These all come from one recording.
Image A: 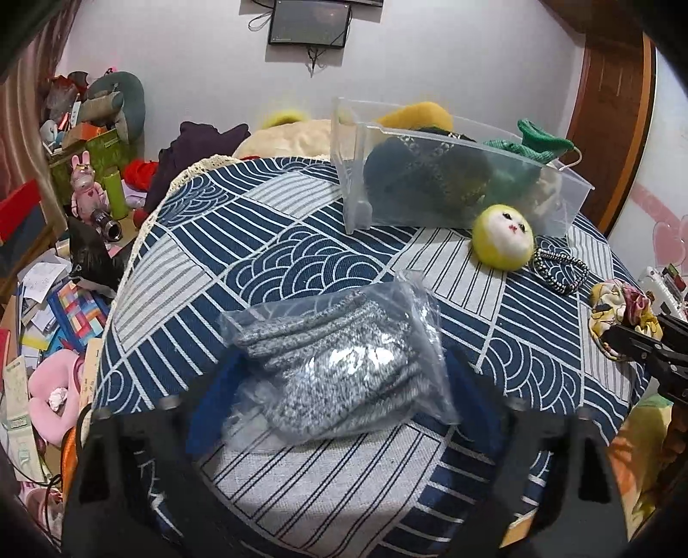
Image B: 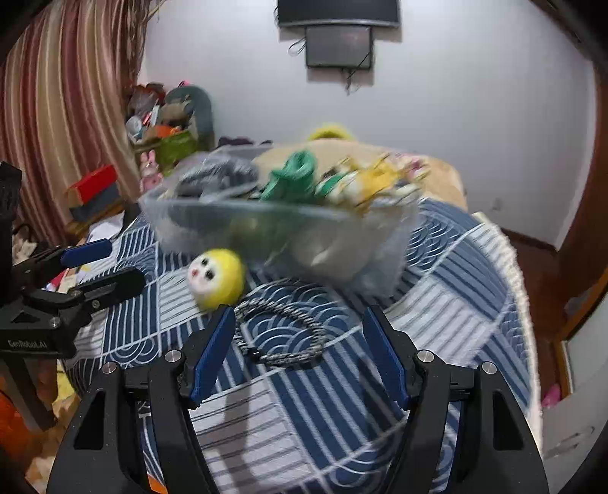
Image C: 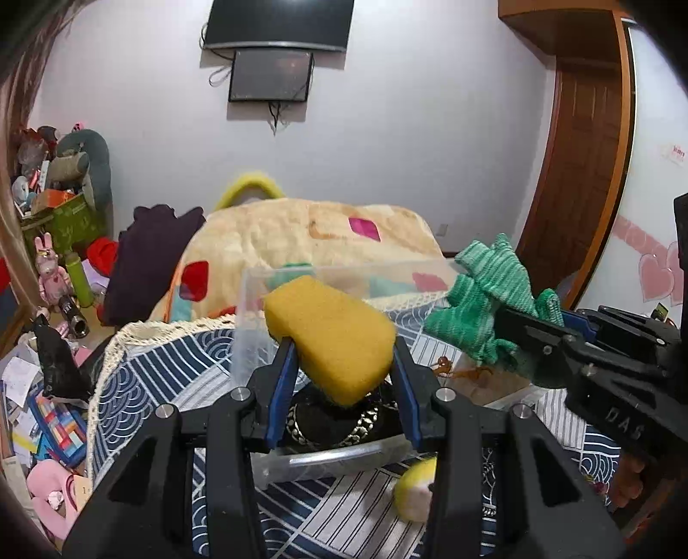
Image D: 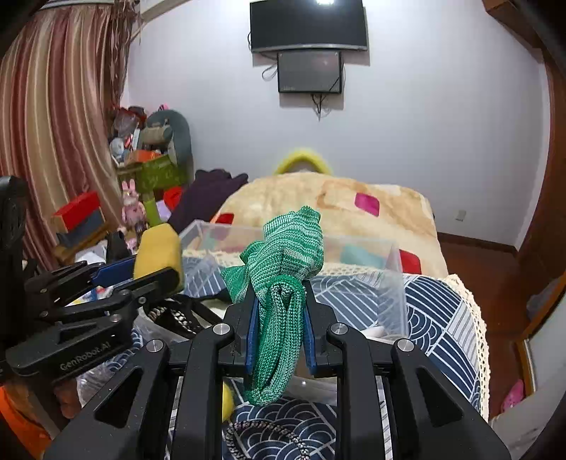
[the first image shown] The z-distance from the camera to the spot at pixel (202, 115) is 44 in.
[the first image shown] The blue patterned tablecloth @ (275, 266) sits 6 in from the camera.
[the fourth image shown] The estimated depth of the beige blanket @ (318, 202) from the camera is 25 in.
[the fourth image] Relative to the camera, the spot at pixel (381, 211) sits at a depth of 25 in.
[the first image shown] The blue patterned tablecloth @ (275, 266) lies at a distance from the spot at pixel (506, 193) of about 7 in.
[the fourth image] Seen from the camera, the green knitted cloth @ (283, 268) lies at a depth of 4 in.
